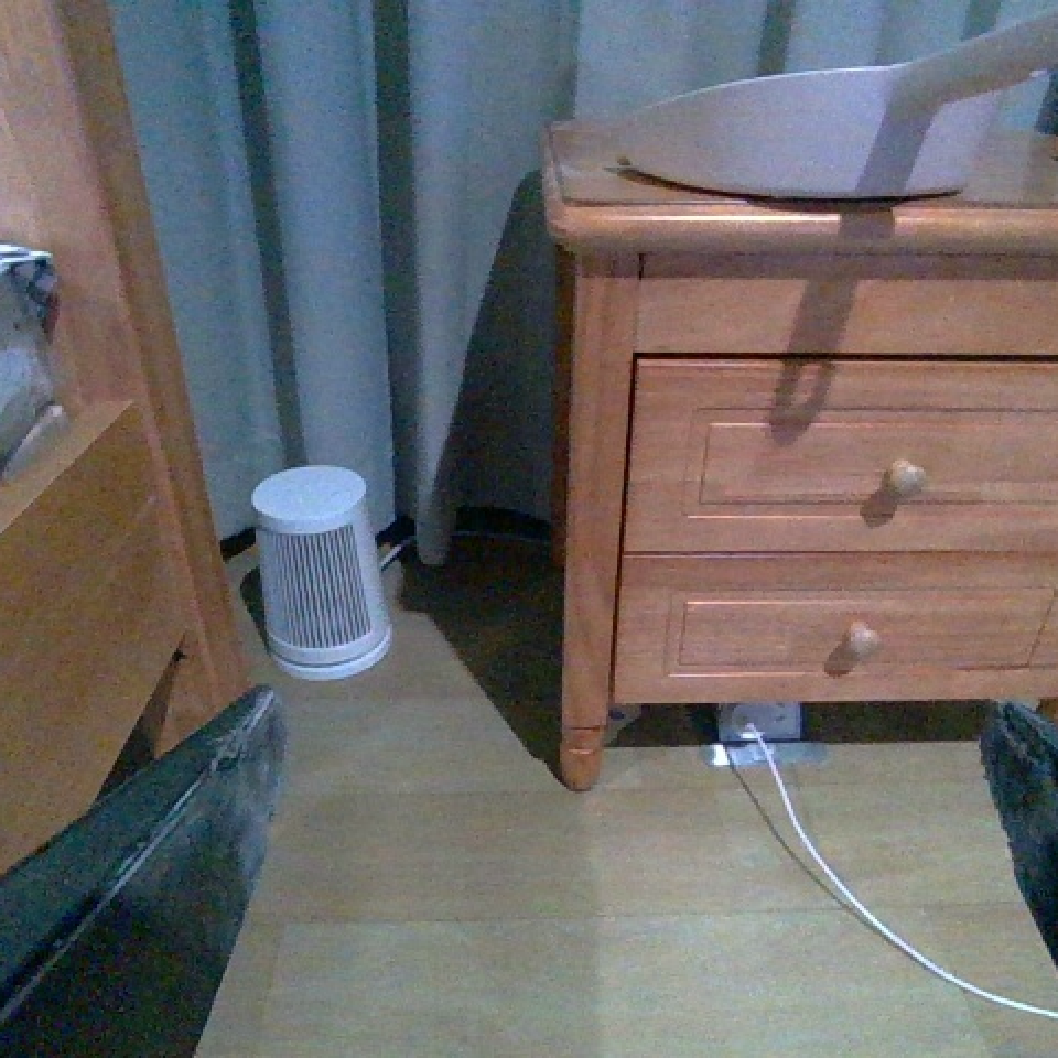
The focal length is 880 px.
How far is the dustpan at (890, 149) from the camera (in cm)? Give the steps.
True span ≈ 7.2 cm
Endpoints: (871, 66), (902, 197)
Span in pixels = √((902 - 871)² + (197 - 66)²) = 135 px
Distance = focal length · true span / span in pixels = 880 · 7.2 / 135 = 46.9 cm
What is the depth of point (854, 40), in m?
0.75
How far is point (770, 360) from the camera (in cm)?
55.8
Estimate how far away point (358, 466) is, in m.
0.91
